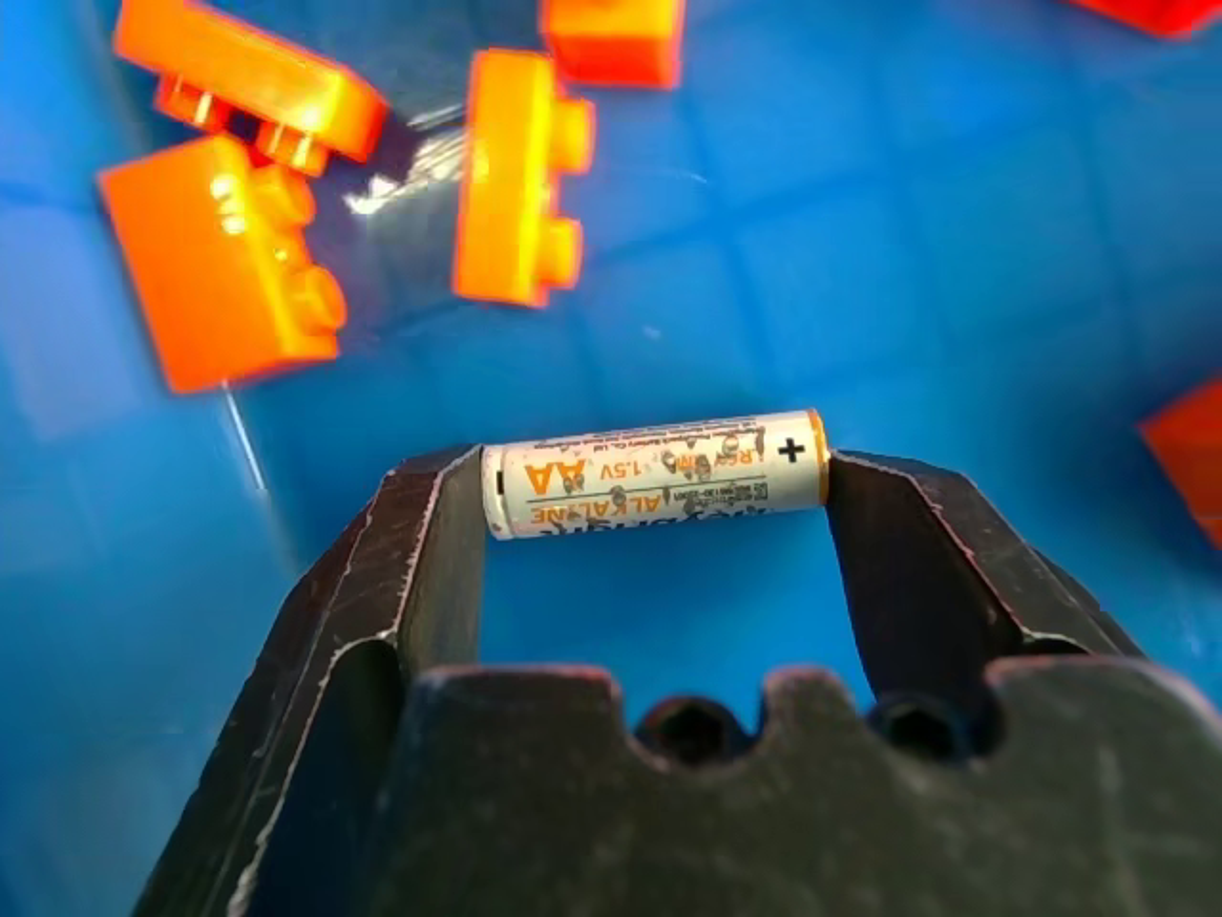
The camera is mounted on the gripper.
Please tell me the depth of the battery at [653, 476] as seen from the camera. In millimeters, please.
103 millimeters
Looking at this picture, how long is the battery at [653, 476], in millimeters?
49 millimeters
